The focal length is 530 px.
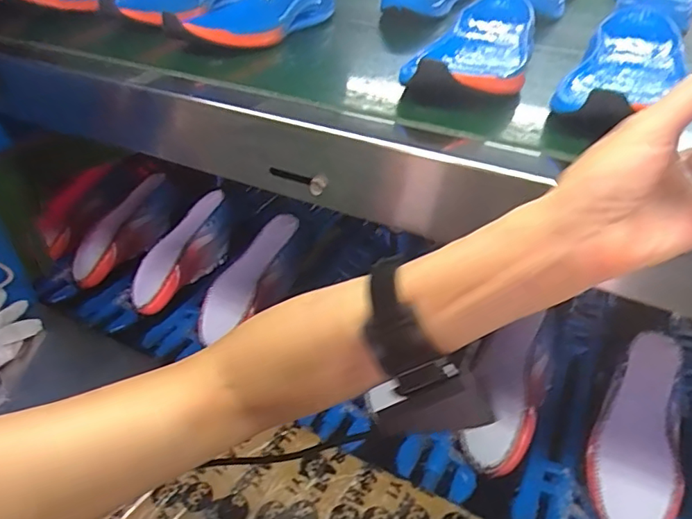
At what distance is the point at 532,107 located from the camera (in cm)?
51.8

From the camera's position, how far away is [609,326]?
33.02 inches

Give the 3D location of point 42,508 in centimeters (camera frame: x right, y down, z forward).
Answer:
(-14.6, 12.1, 24.5)

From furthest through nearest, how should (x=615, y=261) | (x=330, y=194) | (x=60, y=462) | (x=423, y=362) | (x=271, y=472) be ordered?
1. (x=271, y=472)
2. (x=330, y=194)
3. (x=423, y=362)
4. (x=615, y=261)
5. (x=60, y=462)

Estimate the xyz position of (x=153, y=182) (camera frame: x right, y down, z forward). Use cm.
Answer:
(-36.3, -14.5, 96.9)

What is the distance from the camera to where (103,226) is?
3.089 ft

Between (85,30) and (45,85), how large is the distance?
162 mm

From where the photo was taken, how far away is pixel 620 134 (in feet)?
0.892

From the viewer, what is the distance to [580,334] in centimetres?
83.0

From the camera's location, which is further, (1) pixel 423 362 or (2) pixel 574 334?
(2) pixel 574 334

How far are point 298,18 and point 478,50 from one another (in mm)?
248

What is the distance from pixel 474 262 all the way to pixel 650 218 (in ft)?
0.301

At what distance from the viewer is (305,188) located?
476 millimetres

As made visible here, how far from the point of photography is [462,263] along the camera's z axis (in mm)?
305

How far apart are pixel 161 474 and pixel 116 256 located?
697 millimetres

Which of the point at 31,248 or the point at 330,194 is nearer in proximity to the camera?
the point at 330,194

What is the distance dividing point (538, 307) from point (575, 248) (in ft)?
0.135

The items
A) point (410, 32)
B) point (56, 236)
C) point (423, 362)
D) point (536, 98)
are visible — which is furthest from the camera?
point (56, 236)

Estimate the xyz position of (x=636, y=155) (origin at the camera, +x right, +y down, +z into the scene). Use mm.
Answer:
(141, -50, 265)

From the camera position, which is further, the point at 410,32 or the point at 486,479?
the point at 410,32

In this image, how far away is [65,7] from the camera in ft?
2.265

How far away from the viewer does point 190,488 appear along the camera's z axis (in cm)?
57.9

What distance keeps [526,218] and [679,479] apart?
1.583ft
